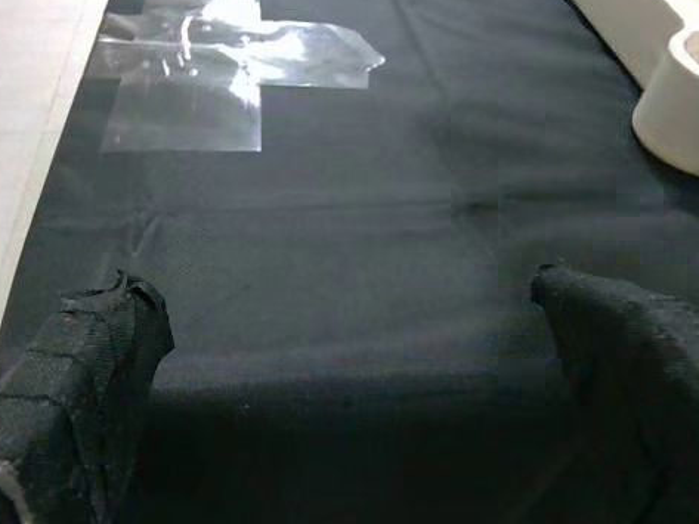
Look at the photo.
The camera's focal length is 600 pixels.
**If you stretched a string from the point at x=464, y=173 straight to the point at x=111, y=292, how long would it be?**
approx. 17.9 cm

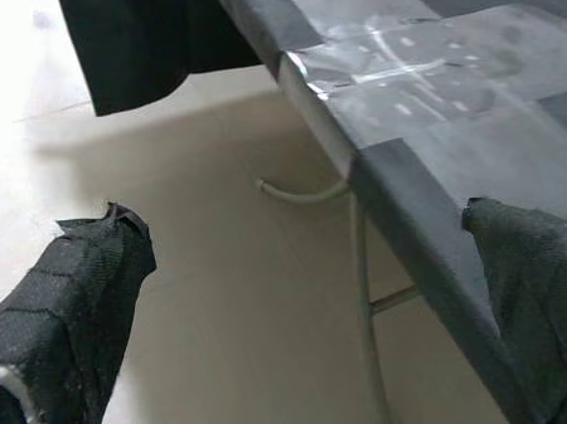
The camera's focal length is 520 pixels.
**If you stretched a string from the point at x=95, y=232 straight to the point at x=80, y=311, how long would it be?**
approx. 1.8 cm

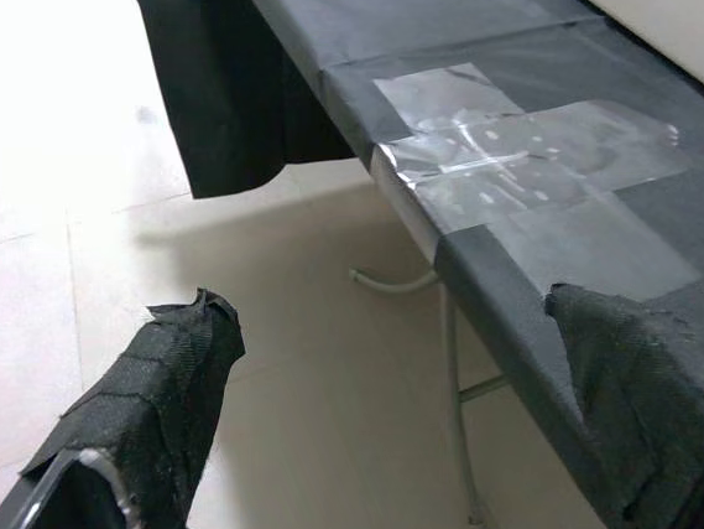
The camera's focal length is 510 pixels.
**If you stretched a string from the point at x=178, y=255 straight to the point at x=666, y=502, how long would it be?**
approx. 108.5 cm

